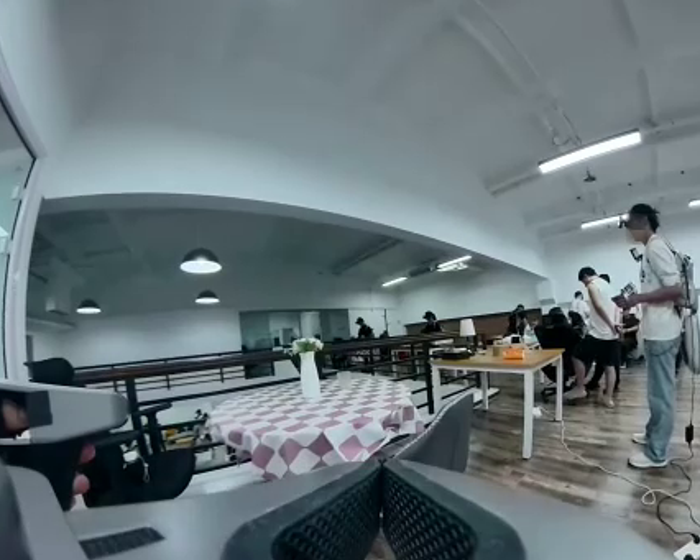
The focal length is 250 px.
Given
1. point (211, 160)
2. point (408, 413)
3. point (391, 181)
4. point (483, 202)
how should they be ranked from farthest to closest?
point (483, 202), point (391, 181), point (211, 160), point (408, 413)

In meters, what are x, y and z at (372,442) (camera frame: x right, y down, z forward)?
(0.065, 0.550, 0.728)

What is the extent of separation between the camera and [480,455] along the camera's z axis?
1.461 meters

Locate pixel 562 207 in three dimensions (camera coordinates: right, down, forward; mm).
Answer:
(4416, -1791, 4274)

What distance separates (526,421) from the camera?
132.1 cm

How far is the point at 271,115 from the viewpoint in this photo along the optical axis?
2.244 metres

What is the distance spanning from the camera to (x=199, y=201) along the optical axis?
5.853 feet

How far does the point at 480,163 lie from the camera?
363.9 cm

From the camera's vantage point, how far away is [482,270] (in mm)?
5878

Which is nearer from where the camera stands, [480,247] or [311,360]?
[311,360]

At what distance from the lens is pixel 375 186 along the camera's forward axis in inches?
105.11

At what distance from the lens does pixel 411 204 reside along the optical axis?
9.553 ft

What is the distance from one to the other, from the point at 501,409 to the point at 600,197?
4.813 m

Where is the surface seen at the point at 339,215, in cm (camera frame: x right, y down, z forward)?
(-10.3, -59.2, 234.5)

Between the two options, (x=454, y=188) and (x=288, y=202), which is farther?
(x=454, y=188)

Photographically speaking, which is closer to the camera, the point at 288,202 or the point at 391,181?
the point at 288,202

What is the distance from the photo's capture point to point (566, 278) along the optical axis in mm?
4622

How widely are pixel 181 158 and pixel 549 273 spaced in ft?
22.758

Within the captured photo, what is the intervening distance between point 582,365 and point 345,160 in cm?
354.0

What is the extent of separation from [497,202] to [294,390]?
474.7 cm

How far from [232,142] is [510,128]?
333.7 cm

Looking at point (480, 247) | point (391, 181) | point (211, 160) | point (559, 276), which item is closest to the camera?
point (211, 160)

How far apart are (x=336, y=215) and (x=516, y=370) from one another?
198.2 centimetres
